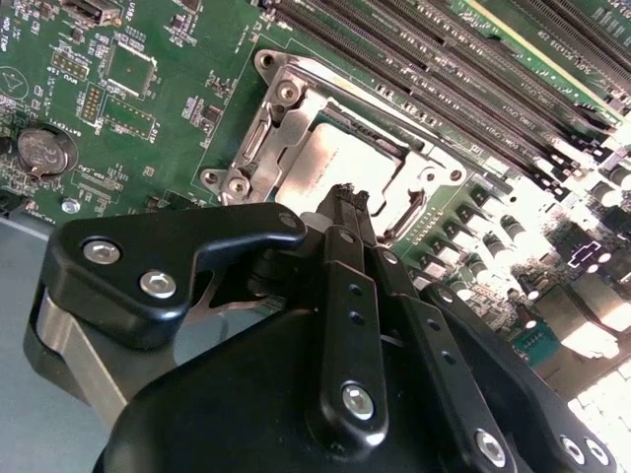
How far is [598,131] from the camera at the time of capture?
0.15m

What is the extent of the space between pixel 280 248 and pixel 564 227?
0.16 meters

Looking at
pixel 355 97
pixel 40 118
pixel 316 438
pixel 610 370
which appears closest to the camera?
pixel 316 438

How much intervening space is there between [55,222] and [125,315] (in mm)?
155

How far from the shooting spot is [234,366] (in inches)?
2.68

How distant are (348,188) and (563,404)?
10.2cm

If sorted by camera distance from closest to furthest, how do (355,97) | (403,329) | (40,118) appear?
(403,329) < (355,97) < (40,118)

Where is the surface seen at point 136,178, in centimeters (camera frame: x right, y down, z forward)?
(-8.1, -2.5, 17.6)

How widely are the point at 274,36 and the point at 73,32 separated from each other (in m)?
0.07

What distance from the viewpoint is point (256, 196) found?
172mm

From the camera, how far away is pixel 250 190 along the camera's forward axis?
0.17 m

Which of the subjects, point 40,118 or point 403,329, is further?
point 40,118

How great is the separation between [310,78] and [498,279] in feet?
0.47

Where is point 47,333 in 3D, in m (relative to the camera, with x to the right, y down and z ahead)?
(-0.051, 0.019, 0.074)

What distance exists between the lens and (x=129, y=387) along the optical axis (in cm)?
6.3

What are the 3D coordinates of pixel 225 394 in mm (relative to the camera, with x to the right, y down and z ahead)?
(-14, 26, 62)

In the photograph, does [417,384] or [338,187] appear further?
[338,187]

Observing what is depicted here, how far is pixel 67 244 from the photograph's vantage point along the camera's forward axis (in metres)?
0.07

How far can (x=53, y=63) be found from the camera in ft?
0.49

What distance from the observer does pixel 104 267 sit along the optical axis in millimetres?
70

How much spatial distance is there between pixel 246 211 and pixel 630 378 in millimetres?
199

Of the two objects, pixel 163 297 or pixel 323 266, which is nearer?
pixel 163 297

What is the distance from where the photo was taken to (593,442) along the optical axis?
83 mm
